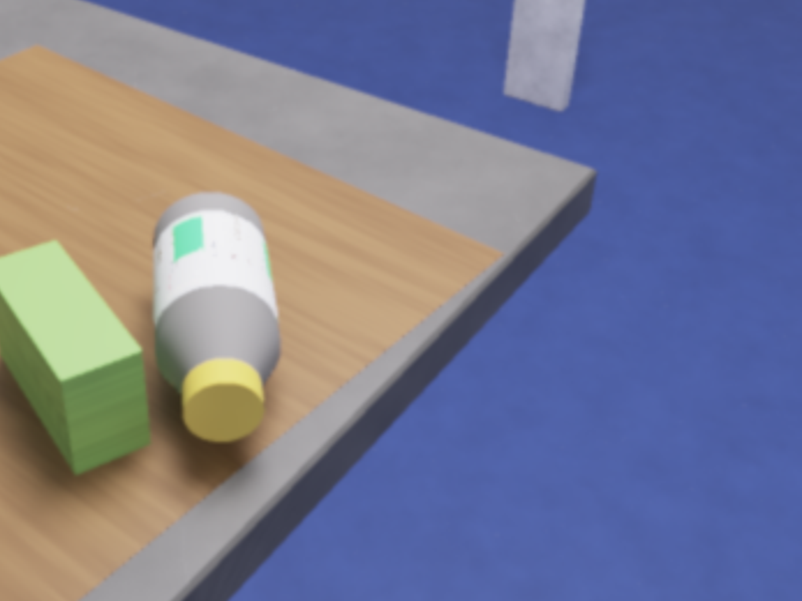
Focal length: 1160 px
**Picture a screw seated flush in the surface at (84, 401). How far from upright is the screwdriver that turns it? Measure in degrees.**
90°

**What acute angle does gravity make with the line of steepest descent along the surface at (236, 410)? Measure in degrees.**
0°

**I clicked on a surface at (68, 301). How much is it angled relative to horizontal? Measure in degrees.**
0°

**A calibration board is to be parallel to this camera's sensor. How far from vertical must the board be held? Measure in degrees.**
38°

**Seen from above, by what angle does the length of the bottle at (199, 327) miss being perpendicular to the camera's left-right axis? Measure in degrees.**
13°

